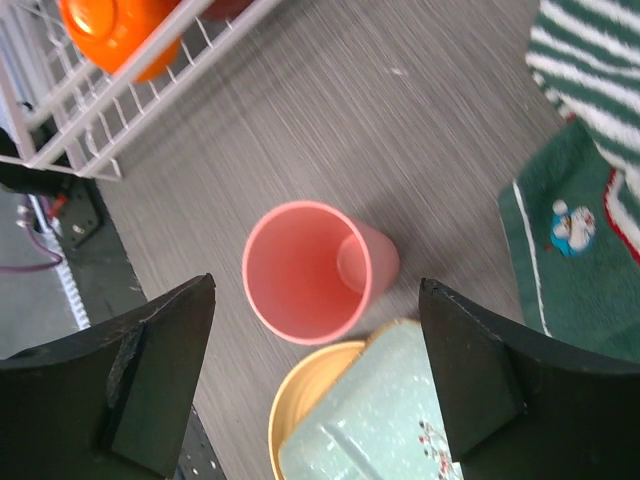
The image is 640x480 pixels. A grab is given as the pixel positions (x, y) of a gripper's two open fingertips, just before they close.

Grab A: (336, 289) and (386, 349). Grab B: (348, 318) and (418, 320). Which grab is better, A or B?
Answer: A

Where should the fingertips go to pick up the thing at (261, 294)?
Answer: [[345, 256], [415, 254]]

